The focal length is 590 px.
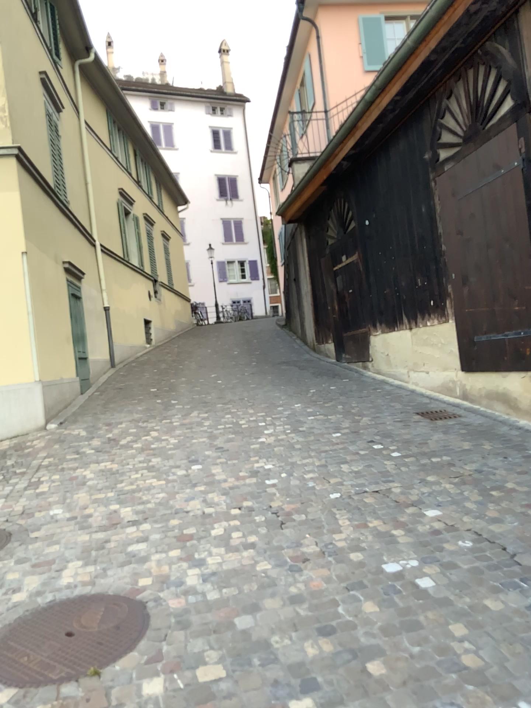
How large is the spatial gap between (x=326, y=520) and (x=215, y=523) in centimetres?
75

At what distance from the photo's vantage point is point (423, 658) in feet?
7.75

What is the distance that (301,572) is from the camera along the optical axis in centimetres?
315

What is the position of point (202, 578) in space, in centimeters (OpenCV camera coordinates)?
(-35, 123, 318)

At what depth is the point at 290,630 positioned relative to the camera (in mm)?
2621

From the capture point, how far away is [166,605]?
2.93 meters

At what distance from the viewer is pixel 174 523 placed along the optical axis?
13.2 ft

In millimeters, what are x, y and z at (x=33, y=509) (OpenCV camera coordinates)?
(-1836, 1235, 4621)

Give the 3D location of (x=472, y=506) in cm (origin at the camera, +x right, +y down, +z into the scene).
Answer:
(134, 100, 383)

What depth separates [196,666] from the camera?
241 centimetres

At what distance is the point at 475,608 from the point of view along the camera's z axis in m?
2.68

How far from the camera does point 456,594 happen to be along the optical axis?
2809mm

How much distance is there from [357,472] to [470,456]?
99 cm

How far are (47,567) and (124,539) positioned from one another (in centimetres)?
50

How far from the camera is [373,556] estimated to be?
3266 mm
